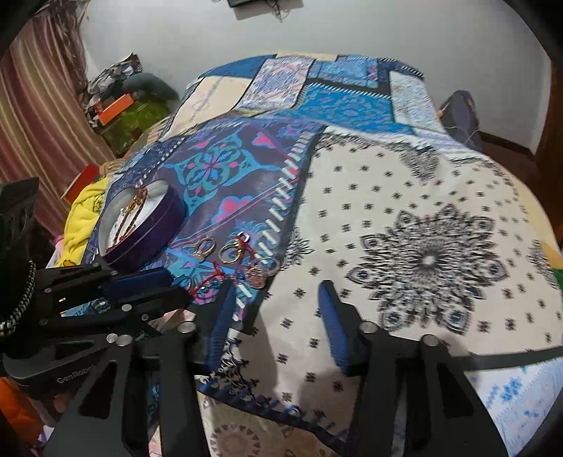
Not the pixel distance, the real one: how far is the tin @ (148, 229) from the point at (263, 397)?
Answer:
16.0 cm
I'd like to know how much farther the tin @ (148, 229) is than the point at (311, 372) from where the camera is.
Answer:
6.2 cm
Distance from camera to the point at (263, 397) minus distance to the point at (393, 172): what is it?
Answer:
-6.4 cm
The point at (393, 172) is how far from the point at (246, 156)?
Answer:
14.6 cm
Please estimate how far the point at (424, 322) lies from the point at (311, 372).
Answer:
6.9 cm
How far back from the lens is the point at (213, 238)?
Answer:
18.7 cm
